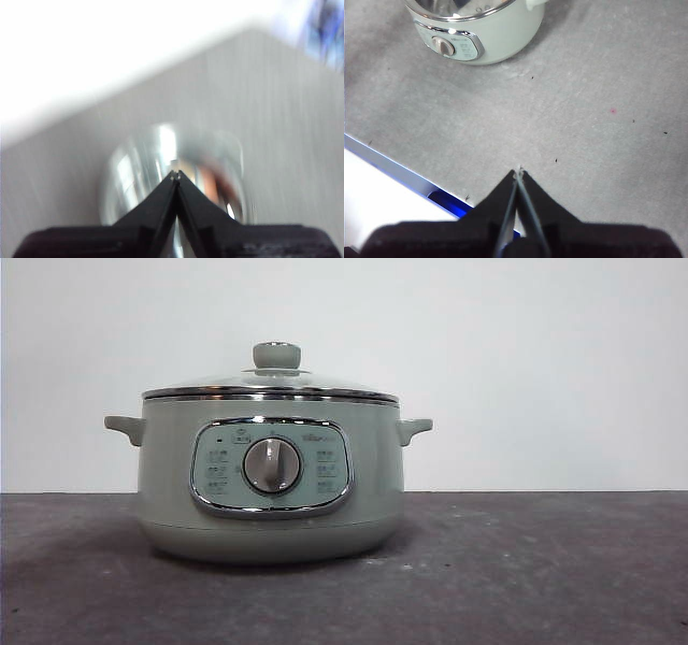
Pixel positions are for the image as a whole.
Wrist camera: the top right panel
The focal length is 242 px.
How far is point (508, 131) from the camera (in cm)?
43.2
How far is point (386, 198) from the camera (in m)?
0.422
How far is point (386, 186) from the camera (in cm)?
42.9
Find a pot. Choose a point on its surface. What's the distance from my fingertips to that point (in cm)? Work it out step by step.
Where the fingertips would meet: at (520, 174), depth ≈ 13.4 cm
Pot: at (489, 37), depth ≈ 38.8 cm
Forward = object depth − fingertip depth = 38.8 − 13.4 = 25.4 cm
Right of the fingertips ≈ -4.9 cm
Down from the fingertips ≈ -17.1 cm
Total distance = √(forward² + right² + down²) = √(25.4² + (-4.9)² + (-17.1)²) = 31.0 cm
